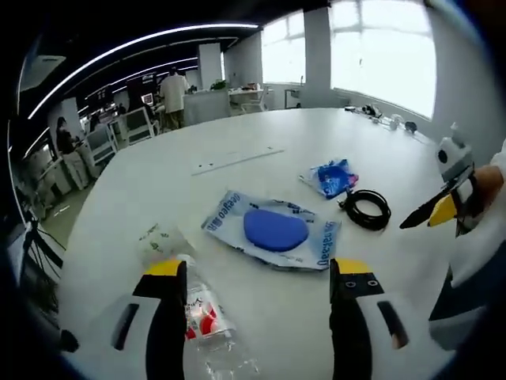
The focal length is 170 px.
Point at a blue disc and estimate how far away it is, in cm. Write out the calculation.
Position in the image: (273, 231)
Opposite edges: (243, 225), (305, 239)
Size in pixels = √((305 - 243)² + (239 - 225)²) = 64 px
Real size ≈ 10.1 cm
Depth = focal length · real size / size in pixels = 170 · 10.1 / 64 = 26.8 cm
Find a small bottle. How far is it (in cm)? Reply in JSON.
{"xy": [211, 324], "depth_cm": 11.2}
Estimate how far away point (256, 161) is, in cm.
46.7
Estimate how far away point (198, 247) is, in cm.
24.6
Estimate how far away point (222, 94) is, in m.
1.400
